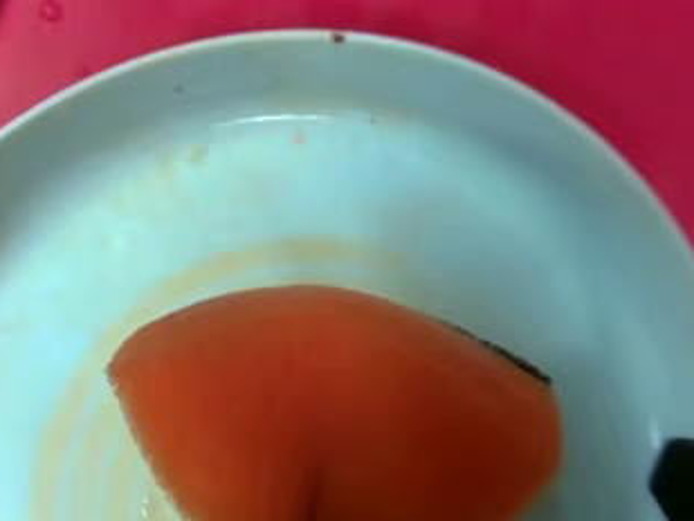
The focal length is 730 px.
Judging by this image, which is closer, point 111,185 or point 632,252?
point 111,185

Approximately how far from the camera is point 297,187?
0.149m

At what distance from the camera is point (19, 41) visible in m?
0.140

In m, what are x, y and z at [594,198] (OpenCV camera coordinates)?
(0.052, -0.013, 0.157)

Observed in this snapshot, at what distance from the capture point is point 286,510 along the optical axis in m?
0.082

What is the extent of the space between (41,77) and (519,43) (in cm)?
10.2

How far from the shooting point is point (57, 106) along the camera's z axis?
0.130 meters

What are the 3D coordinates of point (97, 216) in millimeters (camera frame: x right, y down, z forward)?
(-48, -8, 140)

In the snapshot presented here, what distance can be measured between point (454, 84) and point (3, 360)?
0.103m

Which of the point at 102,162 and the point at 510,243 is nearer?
the point at 102,162

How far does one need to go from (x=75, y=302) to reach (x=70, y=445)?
0.095ft

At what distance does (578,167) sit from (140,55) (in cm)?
9.2

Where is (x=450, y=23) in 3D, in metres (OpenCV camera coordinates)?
(0.022, -0.051, 0.162)

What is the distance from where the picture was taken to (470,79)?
146mm

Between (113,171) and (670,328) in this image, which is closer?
(113,171)

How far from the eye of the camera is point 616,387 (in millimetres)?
165

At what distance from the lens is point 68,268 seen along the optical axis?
138 millimetres

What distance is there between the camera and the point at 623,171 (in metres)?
0.155

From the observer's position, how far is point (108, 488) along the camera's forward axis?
14.3cm

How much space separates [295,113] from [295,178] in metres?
0.013

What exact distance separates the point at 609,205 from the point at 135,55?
103 mm
